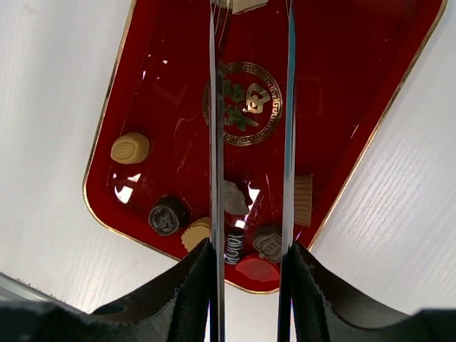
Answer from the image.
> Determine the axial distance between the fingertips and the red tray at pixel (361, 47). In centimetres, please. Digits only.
13.2
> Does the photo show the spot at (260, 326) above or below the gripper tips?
below
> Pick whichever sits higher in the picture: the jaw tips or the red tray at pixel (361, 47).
the red tray at pixel (361, 47)
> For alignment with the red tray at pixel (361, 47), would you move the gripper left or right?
right
